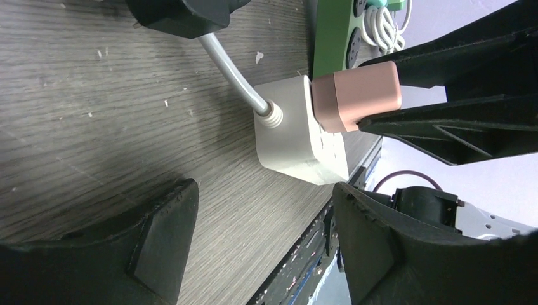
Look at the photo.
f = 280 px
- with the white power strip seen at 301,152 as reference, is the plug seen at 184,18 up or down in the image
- up
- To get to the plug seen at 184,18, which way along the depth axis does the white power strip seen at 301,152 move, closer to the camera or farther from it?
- closer
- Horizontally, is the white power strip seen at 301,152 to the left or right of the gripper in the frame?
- right
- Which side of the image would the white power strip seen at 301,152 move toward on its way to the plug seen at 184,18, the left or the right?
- left
